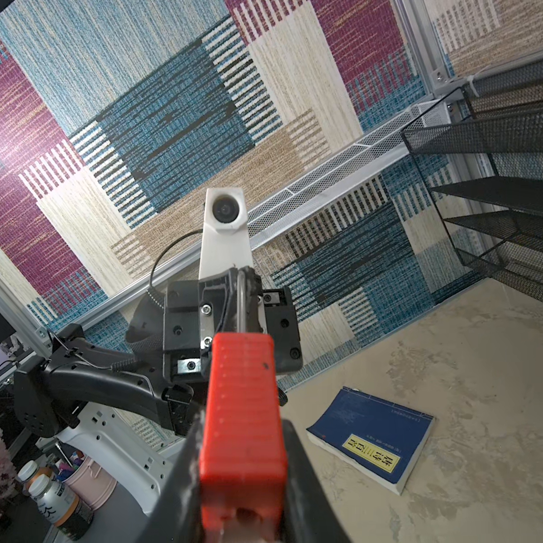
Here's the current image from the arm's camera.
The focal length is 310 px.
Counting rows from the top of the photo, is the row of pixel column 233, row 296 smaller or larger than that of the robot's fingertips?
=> smaller
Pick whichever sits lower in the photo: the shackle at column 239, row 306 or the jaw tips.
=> the jaw tips
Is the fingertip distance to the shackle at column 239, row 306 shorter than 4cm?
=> no
